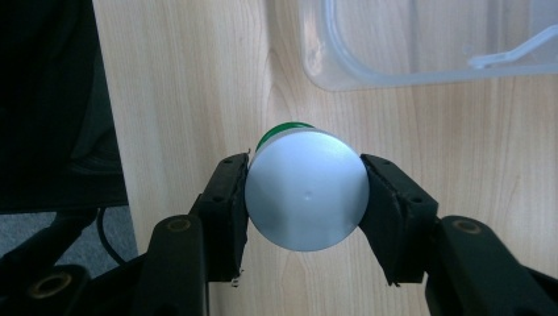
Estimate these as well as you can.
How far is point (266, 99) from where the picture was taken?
~24.0 centimetres

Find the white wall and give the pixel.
I can't tell, because I don't see any white wall.

